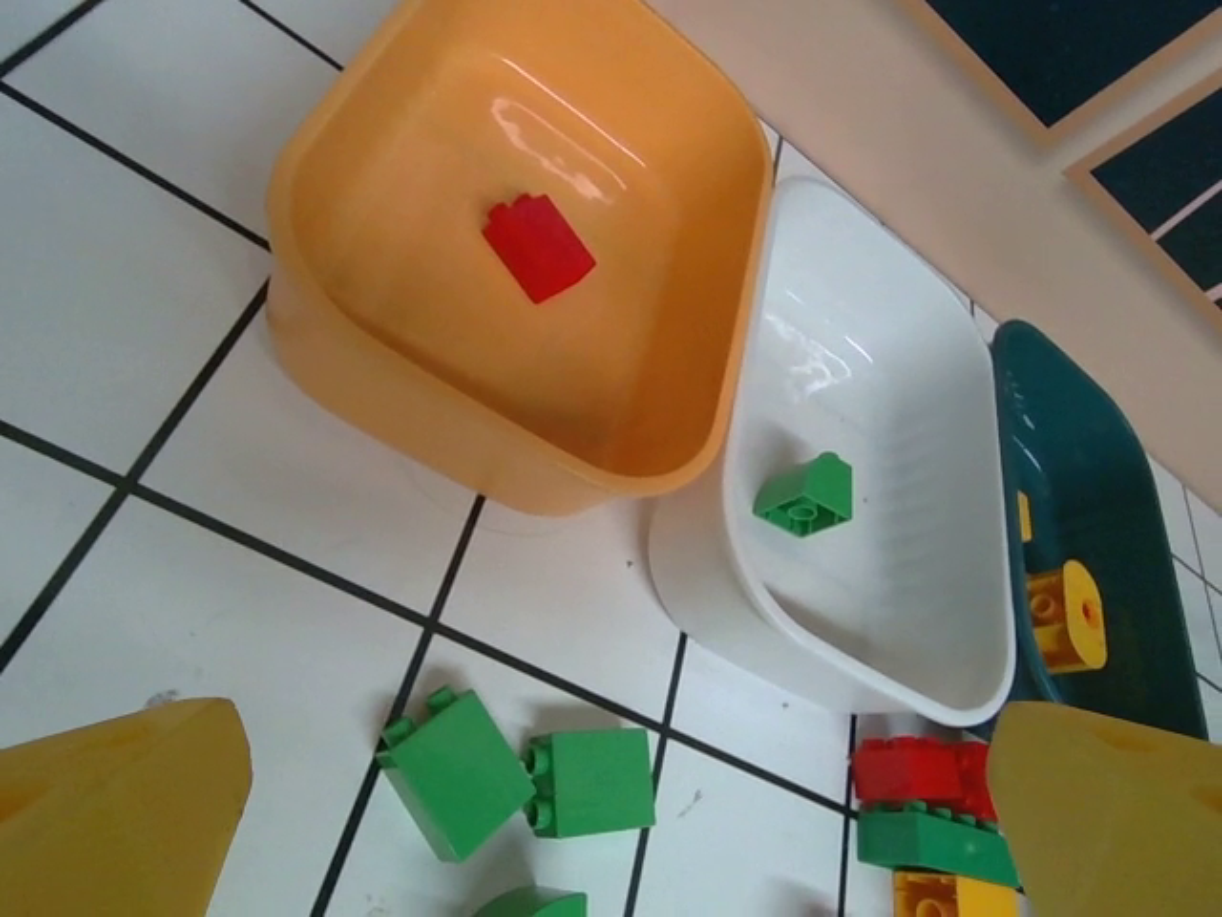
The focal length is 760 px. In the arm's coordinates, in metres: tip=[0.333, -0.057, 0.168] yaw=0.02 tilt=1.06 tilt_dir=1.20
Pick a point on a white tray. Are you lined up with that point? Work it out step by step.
White tray: at (898, 363)
Spot straight below the gripper: (297, 801)
Error right in the image ~ 0.283 m
Error up in the image ~ 0.237 m
Image right, in the arm's axes = (cos(yaw), sin(yaw)) = (cos(0.02), sin(0.02)) = (1.000, 0.020)
Image up, in the arm's axes = (-sin(yaw), cos(yaw)) = (-0.020, 1.000)
Move = error right * image right + error up * image up = 0.283 * (1.000, 0.020) + 0.237 * (-0.020, 1.000) = (0.278, 0.243) m
Goal = tip + move = (0.333, -0.057) + (0.278, 0.243) = (0.611, 0.186) m
Distance to move = sqrt(0.278**2 + 0.243**2) = 0.369 m
Lined up (within 0.02 m)? 0.369 >= 0.02, so no
